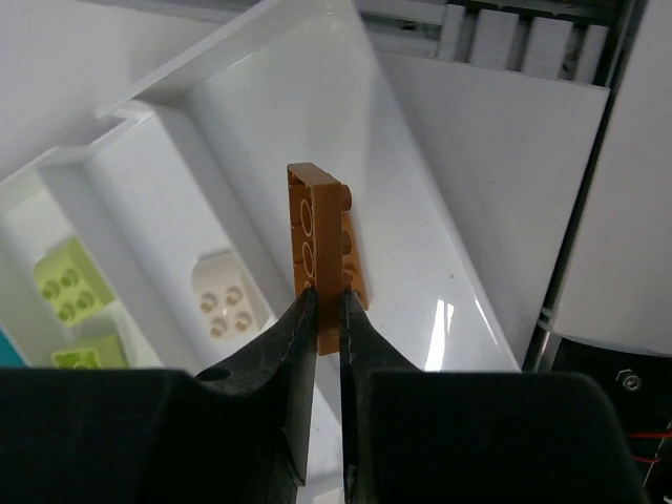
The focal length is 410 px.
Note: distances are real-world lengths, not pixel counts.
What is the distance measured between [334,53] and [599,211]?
0.166 m

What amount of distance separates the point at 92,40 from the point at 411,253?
21.8 cm

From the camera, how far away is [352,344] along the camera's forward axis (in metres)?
0.094

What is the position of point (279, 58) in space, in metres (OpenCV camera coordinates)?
(-0.035, -0.103, 0.221)

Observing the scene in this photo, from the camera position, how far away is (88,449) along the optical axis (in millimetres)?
30

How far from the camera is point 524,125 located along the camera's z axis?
0.719 feet

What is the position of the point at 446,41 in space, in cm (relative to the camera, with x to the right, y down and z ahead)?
(5.8, -11.7, 23.0)

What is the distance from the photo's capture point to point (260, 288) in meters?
0.229

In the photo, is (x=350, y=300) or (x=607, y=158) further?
(x=607, y=158)

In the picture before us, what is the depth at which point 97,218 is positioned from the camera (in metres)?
0.244

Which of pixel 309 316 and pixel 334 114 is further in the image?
pixel 334 114

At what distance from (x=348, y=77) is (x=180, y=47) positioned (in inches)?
3.79

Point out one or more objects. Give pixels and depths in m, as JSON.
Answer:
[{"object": "orange-brown brick", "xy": [320, 247], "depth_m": 0.133}, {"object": "cream brick", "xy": [223, 305], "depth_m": 0.238}]

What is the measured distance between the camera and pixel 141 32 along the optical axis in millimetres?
227

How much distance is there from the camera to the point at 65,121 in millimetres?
245

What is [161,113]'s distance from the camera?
0.670 feet

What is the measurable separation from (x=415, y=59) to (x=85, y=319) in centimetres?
26.1

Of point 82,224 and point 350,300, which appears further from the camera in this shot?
point 82,224
